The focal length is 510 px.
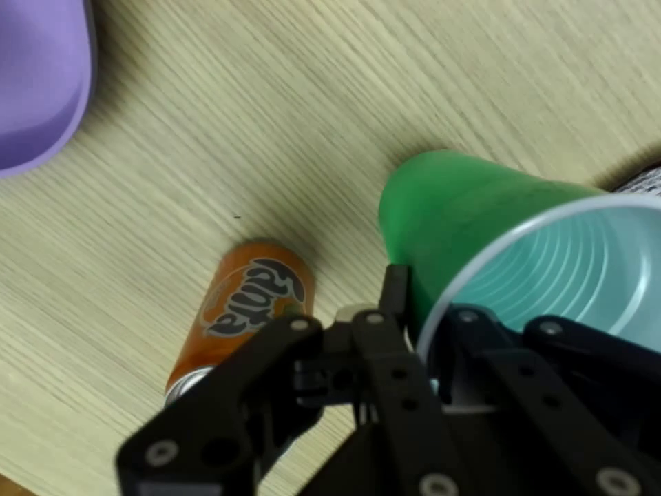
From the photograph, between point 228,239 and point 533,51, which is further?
point 228,239

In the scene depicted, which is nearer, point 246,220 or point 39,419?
point 246,220

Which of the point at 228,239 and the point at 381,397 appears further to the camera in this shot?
the point at 228,239

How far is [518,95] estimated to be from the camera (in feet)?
0.79

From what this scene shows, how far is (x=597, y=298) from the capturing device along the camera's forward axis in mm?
185

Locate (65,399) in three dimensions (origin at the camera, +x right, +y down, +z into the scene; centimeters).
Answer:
(-17.4, 10.0, 32.6)

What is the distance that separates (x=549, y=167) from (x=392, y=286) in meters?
0.15

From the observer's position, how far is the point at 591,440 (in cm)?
7.8

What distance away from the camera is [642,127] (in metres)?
0.24

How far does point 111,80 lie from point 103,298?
0.412 feet

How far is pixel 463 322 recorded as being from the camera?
12.6 centimetres

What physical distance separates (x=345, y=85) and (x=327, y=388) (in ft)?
0.53

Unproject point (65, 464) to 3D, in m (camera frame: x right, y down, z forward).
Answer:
(-0.189, 0.154, 0.352)

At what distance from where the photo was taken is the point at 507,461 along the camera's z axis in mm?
85

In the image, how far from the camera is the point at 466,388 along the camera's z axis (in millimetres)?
114

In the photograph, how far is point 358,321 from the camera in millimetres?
127

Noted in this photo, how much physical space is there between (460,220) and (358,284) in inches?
5.58

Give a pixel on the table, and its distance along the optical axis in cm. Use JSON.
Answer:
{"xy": [281, 102], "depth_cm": 24.3}
